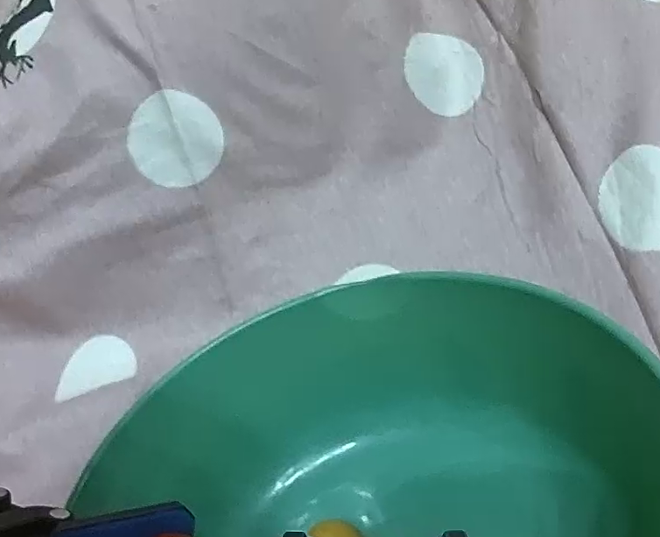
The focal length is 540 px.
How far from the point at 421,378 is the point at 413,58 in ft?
0.84

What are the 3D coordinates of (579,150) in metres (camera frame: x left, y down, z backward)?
(-0.158, -0.085, -0.322)

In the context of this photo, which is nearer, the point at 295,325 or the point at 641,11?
the point at 295,325

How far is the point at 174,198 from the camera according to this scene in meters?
0.37

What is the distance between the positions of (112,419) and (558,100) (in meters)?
0.35

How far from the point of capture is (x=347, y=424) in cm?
23.1

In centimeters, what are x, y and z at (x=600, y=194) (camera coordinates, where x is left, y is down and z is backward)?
(-16.6, -5.5, -30.9)

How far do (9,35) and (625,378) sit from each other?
18.51 inches

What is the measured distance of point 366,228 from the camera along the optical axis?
1.251 feet

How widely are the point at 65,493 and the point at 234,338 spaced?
18.5cm

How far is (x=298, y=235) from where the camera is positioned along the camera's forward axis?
0.38m

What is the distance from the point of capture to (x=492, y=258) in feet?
1.12

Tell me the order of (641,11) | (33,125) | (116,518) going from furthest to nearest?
(33,125), (641,11), (116,518)

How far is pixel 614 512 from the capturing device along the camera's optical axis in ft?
0.51

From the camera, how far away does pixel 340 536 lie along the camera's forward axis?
0.593ft

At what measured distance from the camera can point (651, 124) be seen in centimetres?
29.2

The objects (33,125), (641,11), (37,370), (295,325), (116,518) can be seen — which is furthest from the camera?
(37,370)

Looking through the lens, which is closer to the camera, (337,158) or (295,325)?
(295,325)

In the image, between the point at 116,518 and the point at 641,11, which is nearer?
the point at 116,518

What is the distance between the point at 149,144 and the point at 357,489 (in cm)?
27.1

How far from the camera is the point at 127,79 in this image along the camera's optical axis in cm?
34.8

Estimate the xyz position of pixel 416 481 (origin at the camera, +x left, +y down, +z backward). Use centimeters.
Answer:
(-3.6, 8.9, -21.1)

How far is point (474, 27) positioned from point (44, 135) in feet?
1.05
